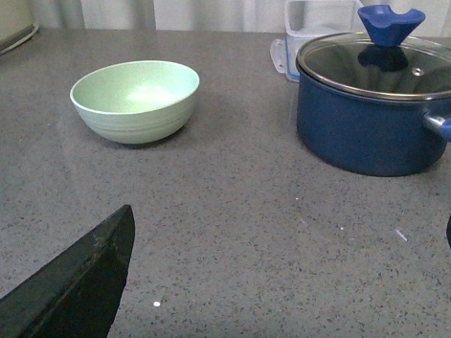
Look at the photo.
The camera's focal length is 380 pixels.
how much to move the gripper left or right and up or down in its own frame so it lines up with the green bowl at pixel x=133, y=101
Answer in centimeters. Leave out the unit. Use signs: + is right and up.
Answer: -15.3, -13.2
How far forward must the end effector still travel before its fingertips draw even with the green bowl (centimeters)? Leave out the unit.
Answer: 34.0
